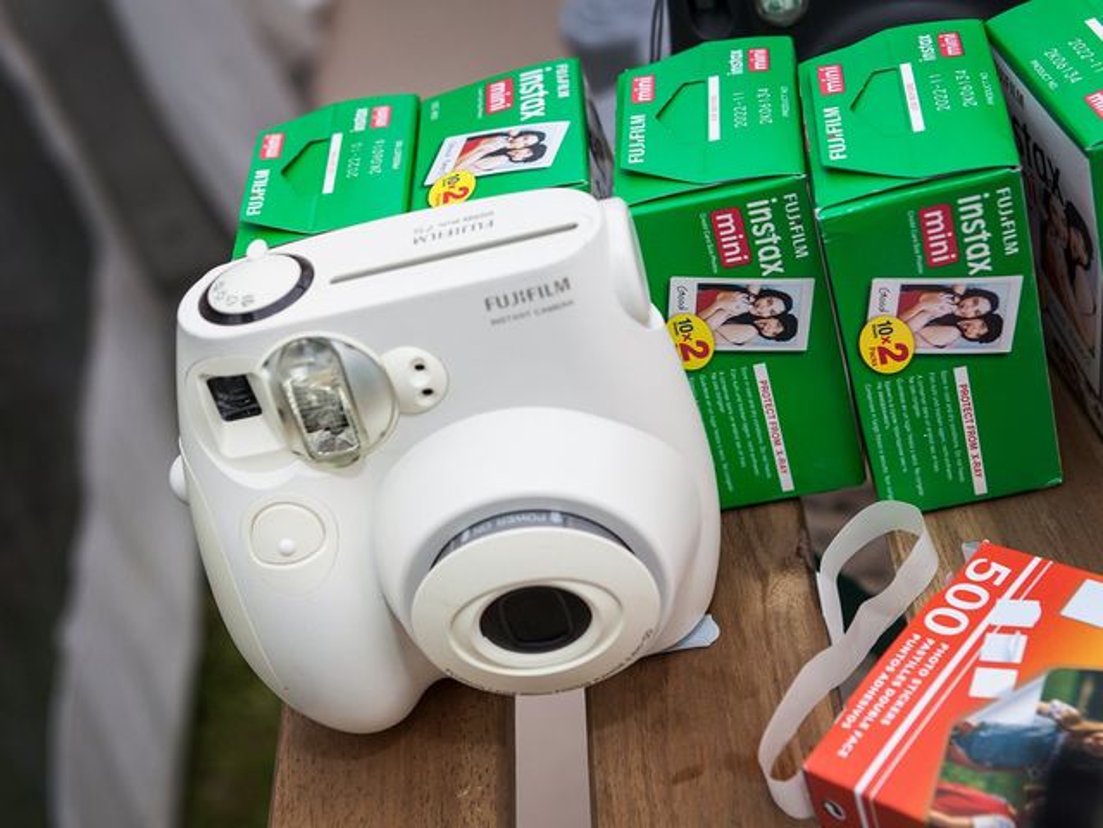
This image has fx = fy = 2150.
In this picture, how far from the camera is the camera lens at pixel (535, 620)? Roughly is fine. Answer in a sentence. Measured from the camera, the camera lens at pixel (535, 620) is 0.48 metres away.
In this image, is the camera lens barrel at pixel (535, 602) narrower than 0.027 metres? No
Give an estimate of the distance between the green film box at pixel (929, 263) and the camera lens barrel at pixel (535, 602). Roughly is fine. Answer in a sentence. The segment joining the green film box at pixel (929, 263) and the camera lens barrel at pixel (535, 602) has a length of 0.13 metres.
